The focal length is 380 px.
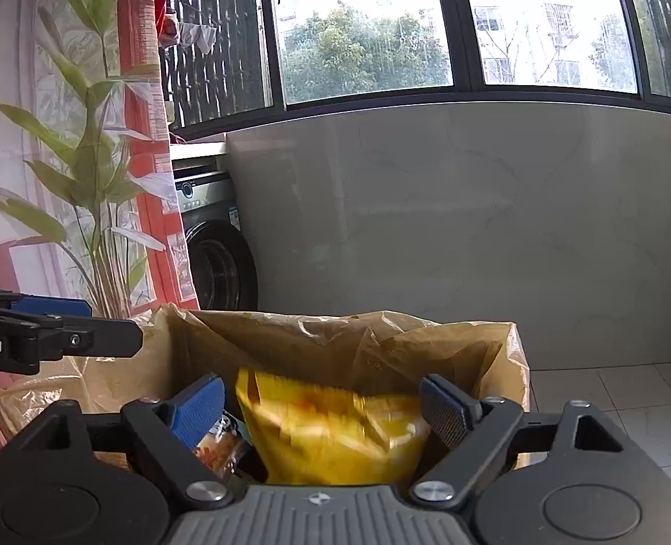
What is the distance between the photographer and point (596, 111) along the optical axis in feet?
3.320

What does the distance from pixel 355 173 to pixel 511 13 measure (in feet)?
2.922

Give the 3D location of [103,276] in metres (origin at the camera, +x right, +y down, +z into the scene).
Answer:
(-0.409, 0.004, 0.599)

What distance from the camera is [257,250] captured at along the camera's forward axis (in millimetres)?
1523

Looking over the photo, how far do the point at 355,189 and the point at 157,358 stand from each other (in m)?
1.113

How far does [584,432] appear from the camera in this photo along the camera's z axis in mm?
74

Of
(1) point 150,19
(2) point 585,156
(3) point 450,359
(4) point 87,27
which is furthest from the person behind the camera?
(2) point 585,156

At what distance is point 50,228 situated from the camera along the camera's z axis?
496 millimetres

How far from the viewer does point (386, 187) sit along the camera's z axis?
4.288 feet

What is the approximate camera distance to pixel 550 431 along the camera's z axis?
0.261ft

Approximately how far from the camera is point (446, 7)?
1.162 m

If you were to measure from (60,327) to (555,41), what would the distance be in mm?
1614

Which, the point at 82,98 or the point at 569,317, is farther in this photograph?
the point at 569,317

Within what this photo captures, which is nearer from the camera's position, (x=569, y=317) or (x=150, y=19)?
(x=150, y=19)

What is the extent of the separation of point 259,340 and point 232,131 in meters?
1.285

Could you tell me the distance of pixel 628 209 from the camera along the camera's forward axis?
1.069 m

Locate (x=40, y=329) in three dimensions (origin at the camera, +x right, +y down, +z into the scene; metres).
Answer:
(-0.115, 0.022, 0.119)

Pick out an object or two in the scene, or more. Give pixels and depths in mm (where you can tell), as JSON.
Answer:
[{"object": "washing machine", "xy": [219, 264], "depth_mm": 1296}, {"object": "orange packet", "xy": [219, 448]}, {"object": "lined box", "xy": [375, 342], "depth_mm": 257}, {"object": "blurred yellow snack bag", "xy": [333, 435]}, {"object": "printed curtain", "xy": [63, 150], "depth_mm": 504}]
